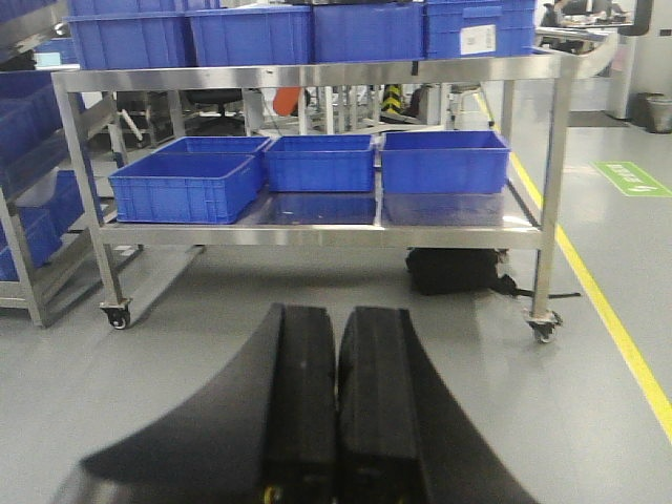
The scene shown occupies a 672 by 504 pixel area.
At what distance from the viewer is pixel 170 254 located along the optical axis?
2333 millimetres

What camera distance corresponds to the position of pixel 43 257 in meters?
1.928

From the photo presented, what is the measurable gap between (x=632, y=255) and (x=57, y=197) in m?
2.370

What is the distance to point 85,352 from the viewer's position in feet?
5.525

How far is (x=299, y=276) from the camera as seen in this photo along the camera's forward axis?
82.58 inches

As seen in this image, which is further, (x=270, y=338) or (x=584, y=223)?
(x=584, y=223)

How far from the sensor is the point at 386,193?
6.238 feet

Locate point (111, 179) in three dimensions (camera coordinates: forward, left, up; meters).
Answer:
(1.713, 0.710, 0.162)

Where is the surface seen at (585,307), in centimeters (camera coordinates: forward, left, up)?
(183.1, -90.2, -27.7)

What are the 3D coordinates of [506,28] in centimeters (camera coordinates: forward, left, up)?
(151.7, -51.9, 57.9)

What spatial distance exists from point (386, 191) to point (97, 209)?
99.2cm

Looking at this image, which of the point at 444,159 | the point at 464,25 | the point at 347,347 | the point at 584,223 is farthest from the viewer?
the point at 584,223

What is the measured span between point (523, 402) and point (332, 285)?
838mm

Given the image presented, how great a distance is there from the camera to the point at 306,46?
1514 millimetres

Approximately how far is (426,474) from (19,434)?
1.619 m

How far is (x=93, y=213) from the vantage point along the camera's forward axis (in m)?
1.659

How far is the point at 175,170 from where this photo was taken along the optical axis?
2.002 meters

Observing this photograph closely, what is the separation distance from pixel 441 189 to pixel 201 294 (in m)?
0.988

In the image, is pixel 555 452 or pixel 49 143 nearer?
pixel 555 452

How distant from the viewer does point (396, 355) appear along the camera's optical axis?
0.089 meters

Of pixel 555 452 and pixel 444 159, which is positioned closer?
pixel 555 452

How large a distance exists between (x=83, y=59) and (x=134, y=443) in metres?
1.714

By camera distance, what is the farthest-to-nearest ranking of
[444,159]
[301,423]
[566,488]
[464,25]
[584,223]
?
[584,223]
[444,159]
[464,25]
[566,488]
[301,423]
